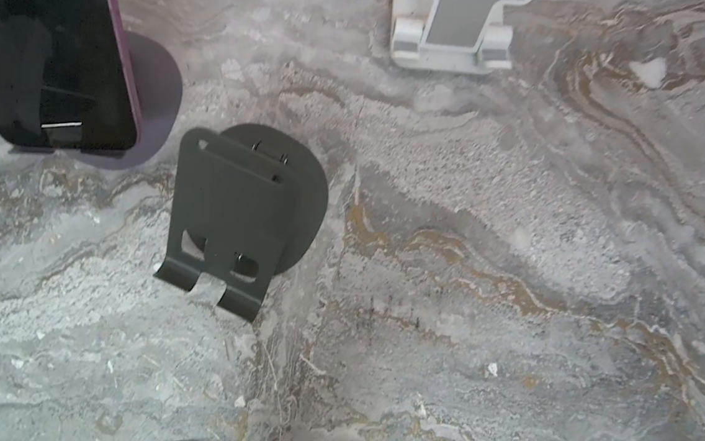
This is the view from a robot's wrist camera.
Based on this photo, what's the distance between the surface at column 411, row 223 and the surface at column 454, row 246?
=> In the real scene, the surface at column 411, row 223 and the surface at column 454, row 246 are separated by 2.8 centimetres, point to point.
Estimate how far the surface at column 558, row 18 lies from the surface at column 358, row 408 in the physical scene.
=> distance from the surface at column 358, row 408 to the surface at column 558, row 18 is roughly 25.2 centimetres
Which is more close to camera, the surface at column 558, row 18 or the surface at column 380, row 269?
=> Checking the surface at column 558, row 18 against the surface at column 380, row 269, the one with less depth is the surface at column 380, row 269.
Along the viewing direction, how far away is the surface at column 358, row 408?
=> Seen from the camera, the surface at column 358, row 408 lies at a depth of 23.0 centimetres.
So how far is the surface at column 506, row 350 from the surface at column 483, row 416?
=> The surface at column 483, row 416 lies at a distance from the surface at column 506, row 350 of about 3.7 centimetres.
